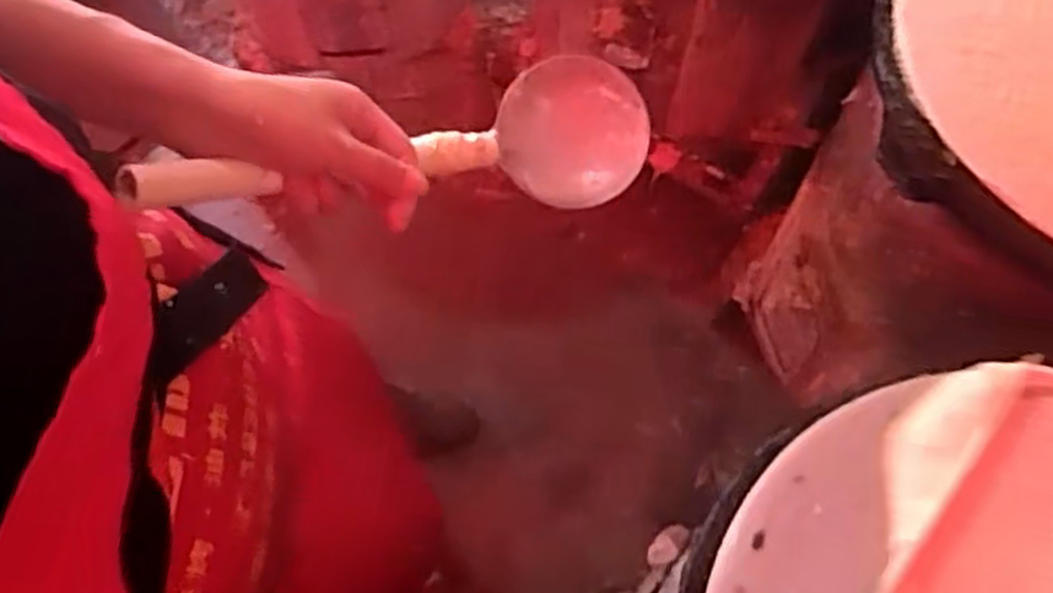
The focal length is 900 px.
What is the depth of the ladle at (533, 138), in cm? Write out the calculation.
Opposite edges: (127, 167), (643, 163)
True span ~ 28.4 cm
Apparent span = sqrt((643 - 127)**2 + (167 - 163)**2) = 516 px
Distance = focal length * true span / apparent span = 900 * 28.4 / 516 = 49.5 cm
